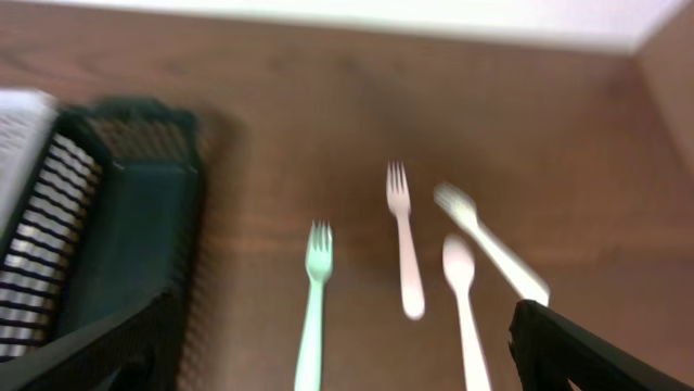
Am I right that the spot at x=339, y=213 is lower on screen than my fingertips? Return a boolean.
False.
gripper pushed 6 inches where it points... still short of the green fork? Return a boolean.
true
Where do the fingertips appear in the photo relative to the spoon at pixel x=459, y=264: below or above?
The fingertips appear below the spoon at pixel x=459, y=264 in the photo.
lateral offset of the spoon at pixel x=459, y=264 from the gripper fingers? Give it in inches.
About 4.7 inches to the right.
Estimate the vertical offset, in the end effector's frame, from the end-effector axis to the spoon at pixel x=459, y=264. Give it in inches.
It's 5.8 inches down in the gripper's frame.
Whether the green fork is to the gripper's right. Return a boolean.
false
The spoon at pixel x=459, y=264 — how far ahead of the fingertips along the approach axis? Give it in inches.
Approx. 9.1 inches.
